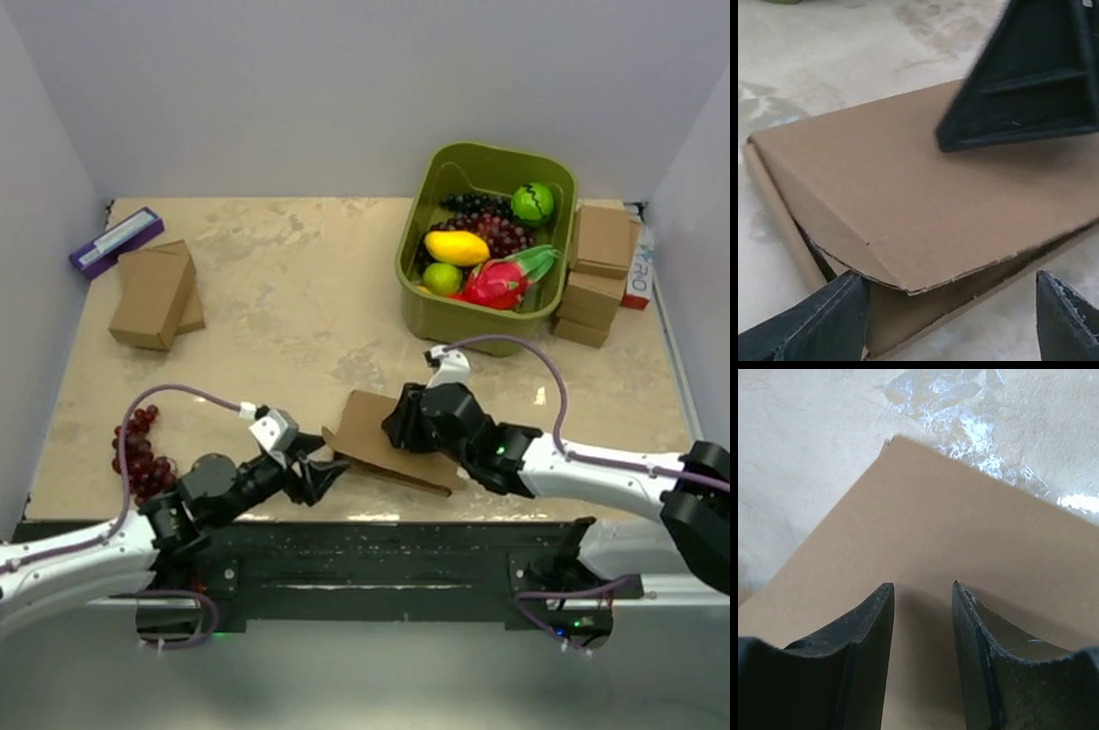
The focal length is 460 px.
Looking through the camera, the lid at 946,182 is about 21.6 centimetres away.
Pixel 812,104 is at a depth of 32.9 centimetres.
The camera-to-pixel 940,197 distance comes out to 20.6 centimetres.
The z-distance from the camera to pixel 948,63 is 38.3 centimetres.
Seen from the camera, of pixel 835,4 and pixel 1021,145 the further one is pixel 835,4.
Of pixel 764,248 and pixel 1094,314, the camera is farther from pixel 764,248.
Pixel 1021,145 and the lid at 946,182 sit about 5.4 centimetres from each other.
